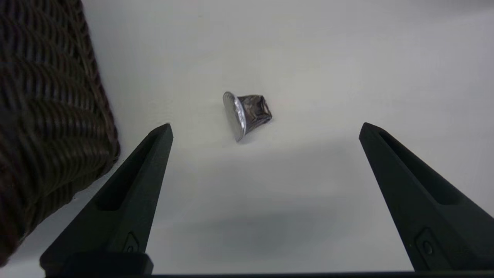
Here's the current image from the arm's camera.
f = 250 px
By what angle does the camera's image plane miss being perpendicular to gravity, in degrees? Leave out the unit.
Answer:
8
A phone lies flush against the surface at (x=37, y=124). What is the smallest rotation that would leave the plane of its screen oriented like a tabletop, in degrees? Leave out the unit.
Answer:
81
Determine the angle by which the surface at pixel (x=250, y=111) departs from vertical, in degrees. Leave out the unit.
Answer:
55
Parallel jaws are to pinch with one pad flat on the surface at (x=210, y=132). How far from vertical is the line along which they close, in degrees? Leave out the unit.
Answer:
0
